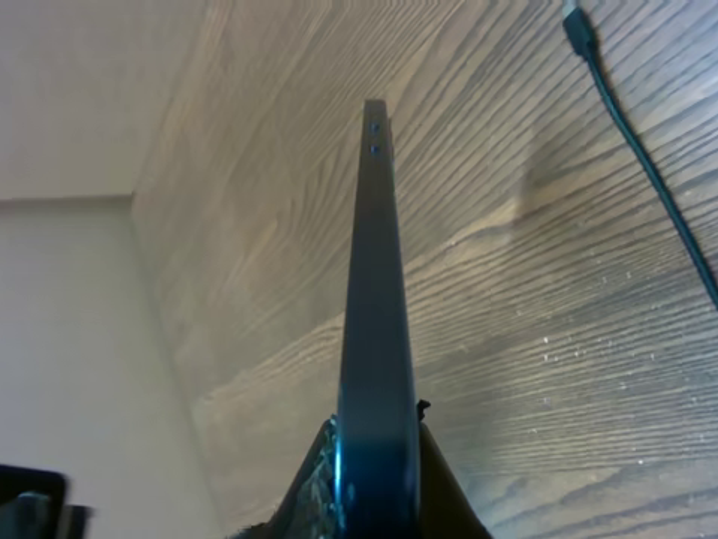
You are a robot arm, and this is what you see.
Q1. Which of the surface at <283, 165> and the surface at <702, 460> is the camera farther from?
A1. the surface at <283, 165>

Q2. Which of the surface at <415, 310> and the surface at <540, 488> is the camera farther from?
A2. the surface at <415, 310>

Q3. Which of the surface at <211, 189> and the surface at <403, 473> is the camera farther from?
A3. the surface at <211, 189>

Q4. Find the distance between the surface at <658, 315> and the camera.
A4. around 0.231m

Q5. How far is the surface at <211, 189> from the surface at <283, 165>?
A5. around 0.179m

